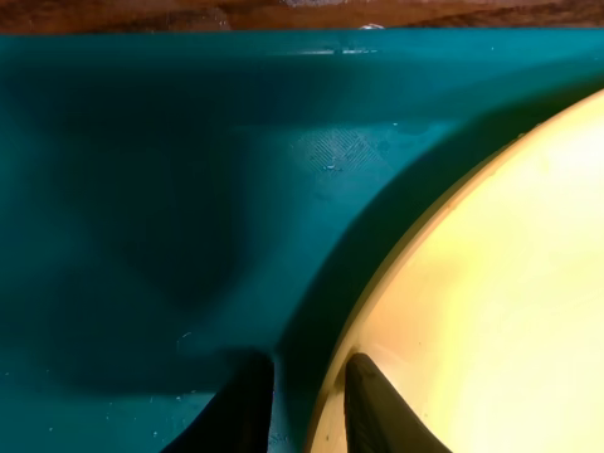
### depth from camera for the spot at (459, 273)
Roughly 9.0 centimetres.

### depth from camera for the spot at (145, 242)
Roughly 8.6 centimetres.

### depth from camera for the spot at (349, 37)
Roughly 8.0 centimetres.

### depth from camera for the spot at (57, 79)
Roughly 7.6 centimetres.

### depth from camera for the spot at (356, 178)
Roughly 8.5 centimetres.

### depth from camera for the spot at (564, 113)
Roughly 8.4 centimetres.

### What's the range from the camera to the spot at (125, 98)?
Roughly 7.8 centimetres.

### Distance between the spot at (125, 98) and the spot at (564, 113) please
Roughly 8.9 centimetres.

